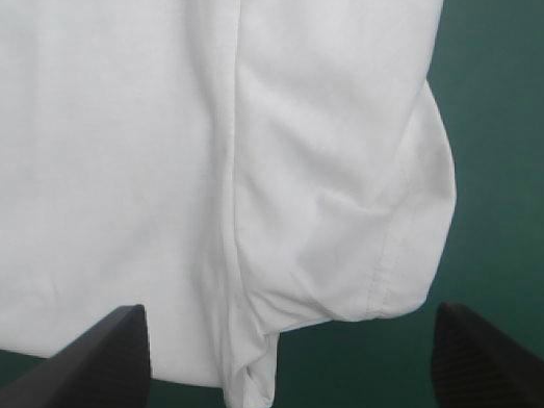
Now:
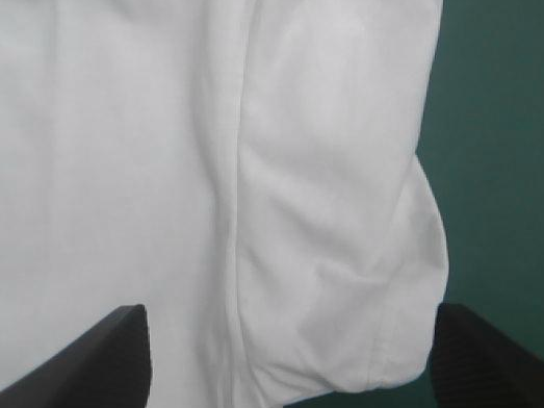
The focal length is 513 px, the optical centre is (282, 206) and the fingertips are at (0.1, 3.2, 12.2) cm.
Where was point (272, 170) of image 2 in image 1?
[272, 92]
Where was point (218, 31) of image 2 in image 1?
out of view
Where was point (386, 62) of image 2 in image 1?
out of view
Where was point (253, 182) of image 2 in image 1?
[252, 105]
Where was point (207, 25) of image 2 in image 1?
out of view
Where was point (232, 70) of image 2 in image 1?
out of view
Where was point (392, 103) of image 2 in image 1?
[404, 20]
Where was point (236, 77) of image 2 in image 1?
out of view
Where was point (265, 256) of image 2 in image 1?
[264, 184]
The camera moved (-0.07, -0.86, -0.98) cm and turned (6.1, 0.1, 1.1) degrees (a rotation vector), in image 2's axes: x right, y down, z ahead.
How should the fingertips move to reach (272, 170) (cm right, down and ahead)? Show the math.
In image 1: (272, 92)
Lens distortion: small
With the camera's turn undone = (272, 92) rotated by (-6.1, -0.1, -1.1) degrees = (270, 148)
Parallax in y = 148 − 170 = -22 px
Pixels from centre = 148 − 206 = -58 px
Depth = (focal length × move down − pixels from centre × move ahead) ÷ parallax = (513 × (-0.86) − (-58) × (-0.98)) ÷ (-22) = (-441.18 − 56.84) ÷ (-22) = -498.02 ÷ (-22) = 22.6 cm
Right of the camera = (x − centre x) × depth ÷ focal length = (272 − 282) × 22.6 ÷ 513 = -0.4 cm
Down from the camera = (y − centre y) × depth ÷ focal length = (170 − 206) × 22.6 ÷ 513 = -1.6 cm
Offset = (right, down, depth) − fingertips = (-0.4, -1.6, 22.6) − (0.1, 3.2, 12.2) = (-0.5, -4.8, 10.4) cm
Is that point where the fingertips would close? no
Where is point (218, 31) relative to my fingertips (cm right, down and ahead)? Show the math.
In image 1: out of view, so can't triangulate
Estimated depth ≈ 22.6 cm
Right of the camera = (x − centre x) × depth ÷ focal length = (218 − 282) × 22.6 ÷ 513 = -2.8 cm
Down from the camera = (y − centre y) × depth ÷ focal length = (31 − 206) × 22.6 ÷ 513 = -7.7 cm
Offset = (right, down, depth) − fingertips = (-2.8, -7.7, 22.6) − (0.1, 3.2, 12.2) = (-2.9, -10.9, 10.4) cm
Is that point where the fingertips would close? no
